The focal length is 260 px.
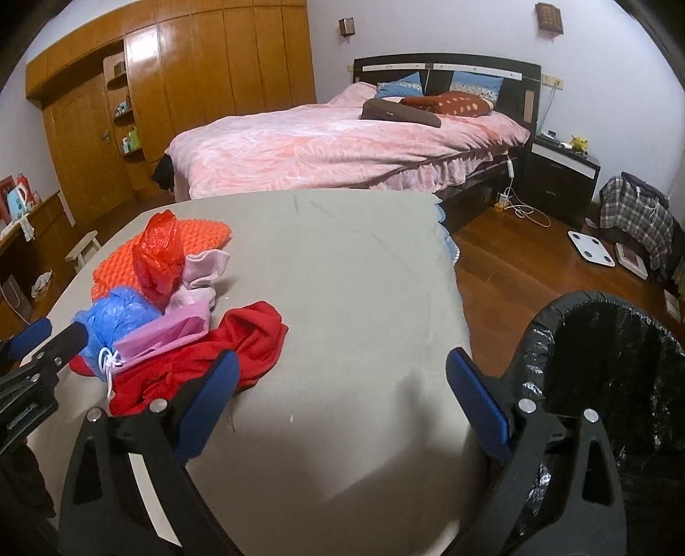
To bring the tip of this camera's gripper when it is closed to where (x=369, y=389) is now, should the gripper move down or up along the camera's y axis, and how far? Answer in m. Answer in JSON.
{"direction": "down", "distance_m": 0.028}

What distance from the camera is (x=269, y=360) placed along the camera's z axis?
0.157 m

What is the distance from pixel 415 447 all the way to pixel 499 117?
6.096 ft

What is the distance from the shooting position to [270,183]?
0.532 meters

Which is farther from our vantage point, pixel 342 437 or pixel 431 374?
pixel 431 374

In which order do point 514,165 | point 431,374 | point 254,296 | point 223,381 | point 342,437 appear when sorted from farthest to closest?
point 514,165
point 254,296
point 431,374
point 342,437
point 223,381

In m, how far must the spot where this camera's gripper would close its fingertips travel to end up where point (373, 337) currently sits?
0.049

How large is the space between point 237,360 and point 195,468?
8.3cm

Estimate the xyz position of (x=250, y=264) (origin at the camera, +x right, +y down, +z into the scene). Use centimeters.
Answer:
(-9.1, -1.5, 24.6)

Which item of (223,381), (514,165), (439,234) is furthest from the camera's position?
(514,165)

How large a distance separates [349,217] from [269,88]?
3224 mm

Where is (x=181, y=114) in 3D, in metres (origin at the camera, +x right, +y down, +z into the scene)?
(-1.731, -1.771, 1.982)

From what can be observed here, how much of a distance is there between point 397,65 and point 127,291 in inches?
103.97

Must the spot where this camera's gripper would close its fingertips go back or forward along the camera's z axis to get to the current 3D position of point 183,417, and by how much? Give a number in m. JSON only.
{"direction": "back", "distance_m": 0.068}

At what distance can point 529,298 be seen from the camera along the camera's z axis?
2.628 ft

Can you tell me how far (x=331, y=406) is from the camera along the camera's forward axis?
0.453 feet

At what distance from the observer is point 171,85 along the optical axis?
1705 millimetres

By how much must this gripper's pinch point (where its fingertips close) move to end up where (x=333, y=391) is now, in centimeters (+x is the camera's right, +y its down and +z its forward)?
(-0.7, 3.0, 1.6)

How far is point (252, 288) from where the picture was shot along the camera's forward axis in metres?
0.219

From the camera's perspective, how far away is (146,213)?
41.5 cm

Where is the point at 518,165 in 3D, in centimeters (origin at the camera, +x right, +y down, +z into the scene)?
(110.2, -72.3, 126.6)

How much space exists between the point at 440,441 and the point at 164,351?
0.171 metres

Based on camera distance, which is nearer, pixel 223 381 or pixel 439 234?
pixel 223 381

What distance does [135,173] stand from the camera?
6.872ft

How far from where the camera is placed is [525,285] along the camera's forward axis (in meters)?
0.850

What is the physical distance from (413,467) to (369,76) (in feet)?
9.544

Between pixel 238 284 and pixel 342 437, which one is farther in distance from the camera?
pixel 238 284
